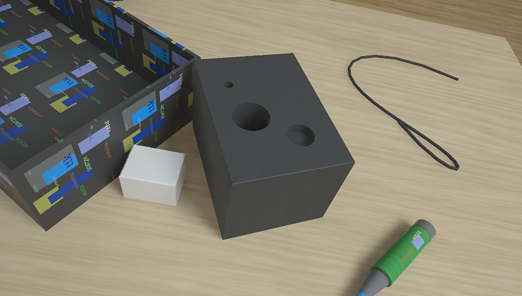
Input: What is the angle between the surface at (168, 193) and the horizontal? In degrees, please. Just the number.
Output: 90
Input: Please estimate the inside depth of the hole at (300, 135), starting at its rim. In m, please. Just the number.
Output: 0.008
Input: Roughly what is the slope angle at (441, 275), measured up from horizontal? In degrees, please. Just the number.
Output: 0
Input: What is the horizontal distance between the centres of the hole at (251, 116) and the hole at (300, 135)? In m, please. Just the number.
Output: 0.038
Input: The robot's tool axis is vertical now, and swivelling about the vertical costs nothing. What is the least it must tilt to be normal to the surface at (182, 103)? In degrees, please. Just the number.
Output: 90
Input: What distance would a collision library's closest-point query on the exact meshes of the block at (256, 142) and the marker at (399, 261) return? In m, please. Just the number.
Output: 0.054
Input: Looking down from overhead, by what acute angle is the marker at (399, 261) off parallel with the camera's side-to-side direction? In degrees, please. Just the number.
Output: 41
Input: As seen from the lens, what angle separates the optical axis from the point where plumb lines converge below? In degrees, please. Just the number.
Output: 40
